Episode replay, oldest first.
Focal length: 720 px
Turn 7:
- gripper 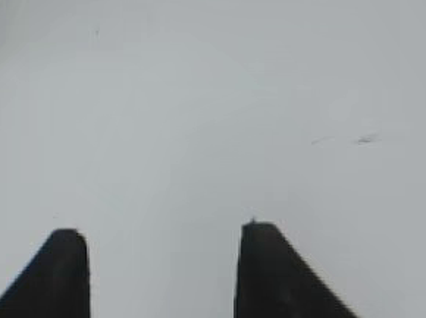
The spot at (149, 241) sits fourteen inches from the camera.
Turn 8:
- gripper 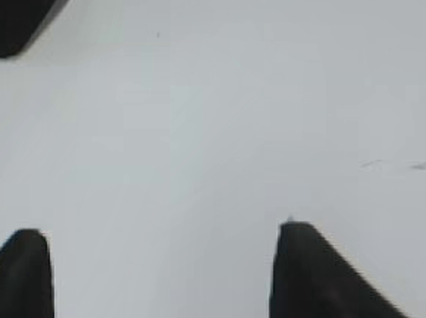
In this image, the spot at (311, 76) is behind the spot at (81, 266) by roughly three inches.
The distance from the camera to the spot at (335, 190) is fifteen inches.
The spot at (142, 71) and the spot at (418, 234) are seven inches apart.
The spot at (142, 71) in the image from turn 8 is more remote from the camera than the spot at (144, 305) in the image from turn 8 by three inches.
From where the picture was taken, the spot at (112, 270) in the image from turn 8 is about fourteen inches away.
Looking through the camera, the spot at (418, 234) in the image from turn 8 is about fifteen inches away.
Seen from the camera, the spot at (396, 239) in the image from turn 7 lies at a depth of fifteen inches.
